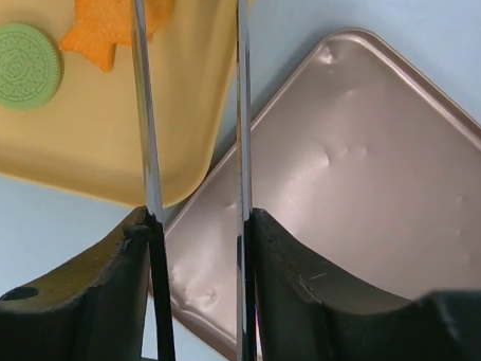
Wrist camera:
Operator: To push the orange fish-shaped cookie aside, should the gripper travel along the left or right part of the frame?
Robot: left
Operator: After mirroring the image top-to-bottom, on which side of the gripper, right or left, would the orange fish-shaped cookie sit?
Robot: left
